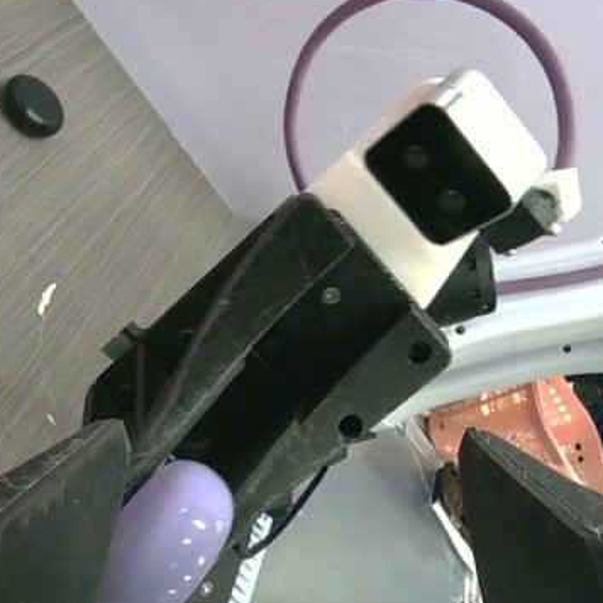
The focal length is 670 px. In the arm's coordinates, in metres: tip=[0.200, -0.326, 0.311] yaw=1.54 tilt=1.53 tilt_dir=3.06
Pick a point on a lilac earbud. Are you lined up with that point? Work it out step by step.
Lilac earbud: pixel (173, 527)
Where the gripper would land if it went straight down: (202, 469)
Offset right in the image ≈ -0.009 m
Offset up in the image ≈ -0.018 m
Image right, in the arm's axes = (cos(yaw), sin(yaw)) = (cos(1.54), sin(1.54)) = (0.031, 1.000)
Image up, in the arm's axes = (-sin(yaw), cos(yaw)) = (-1.000, 0.031)
Move = offset right · image right + offset up · image up = -0.009 · (0.031, 1.000) + (-0.018) · (-1.000, 0.031) = (0.018, -0.010) m
Goal = tip + move = (0.200, -0.326) + (0.018, -0.010) = (0.218, -0.336) m
Length of the move = √(0.018² + (-0.010)²) = 0.021 m
Lined up (within 0.02 m)? 0.021 ≥ 0.02, so no
